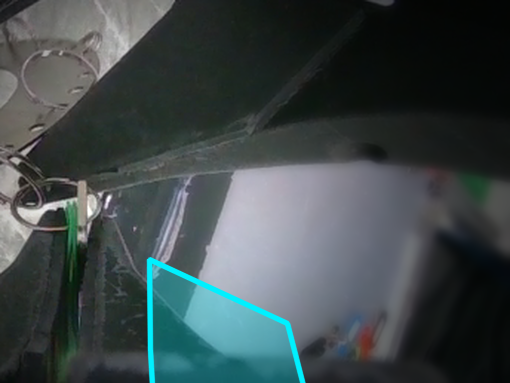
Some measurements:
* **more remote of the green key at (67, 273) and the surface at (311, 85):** The surface at (311, 85)
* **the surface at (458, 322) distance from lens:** 1114 mm
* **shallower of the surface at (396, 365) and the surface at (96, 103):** The surface at (396, 365)
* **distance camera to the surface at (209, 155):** 129 mm
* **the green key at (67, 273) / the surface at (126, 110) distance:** 50 mm
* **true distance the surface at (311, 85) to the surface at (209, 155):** 24 mm
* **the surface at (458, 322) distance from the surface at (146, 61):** 1052 mm
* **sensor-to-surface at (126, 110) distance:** 140 mm
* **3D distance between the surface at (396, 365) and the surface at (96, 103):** 120 mm
